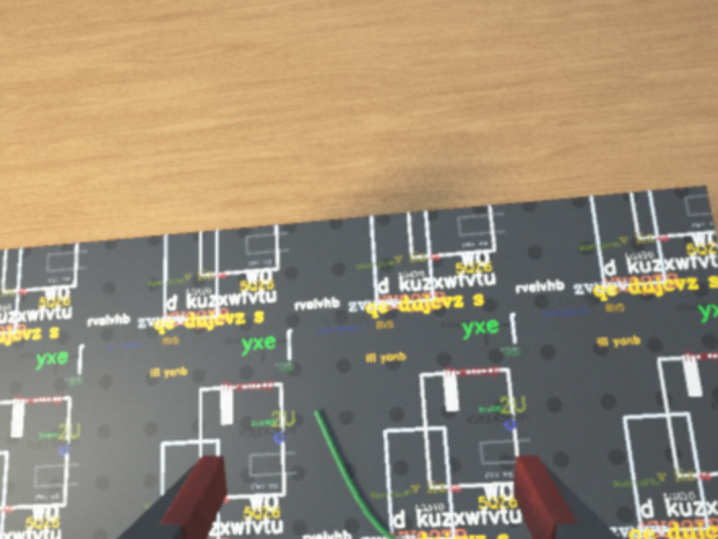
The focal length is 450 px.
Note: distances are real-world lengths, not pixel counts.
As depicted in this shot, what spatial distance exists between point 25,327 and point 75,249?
89 millimetres

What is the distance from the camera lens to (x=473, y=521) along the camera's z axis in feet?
1.17

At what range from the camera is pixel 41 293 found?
18.01 inches

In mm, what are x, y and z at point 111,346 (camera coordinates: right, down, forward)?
(-236, 75, 435)

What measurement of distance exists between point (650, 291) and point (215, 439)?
41.1cm

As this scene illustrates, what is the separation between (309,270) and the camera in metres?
0.43

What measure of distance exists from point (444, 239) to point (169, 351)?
27.9cm

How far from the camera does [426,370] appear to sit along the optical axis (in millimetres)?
392

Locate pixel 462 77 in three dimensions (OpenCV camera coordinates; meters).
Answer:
(0.294, -0.537, 1.294)

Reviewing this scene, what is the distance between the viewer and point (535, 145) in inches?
48.04

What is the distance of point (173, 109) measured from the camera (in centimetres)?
138.7

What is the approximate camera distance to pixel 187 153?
53.04 inches

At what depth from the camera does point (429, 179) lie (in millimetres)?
1236

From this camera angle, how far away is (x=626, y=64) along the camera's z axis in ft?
4.07

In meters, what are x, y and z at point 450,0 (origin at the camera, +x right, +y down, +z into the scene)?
(0.271, -0.776, 1.355)
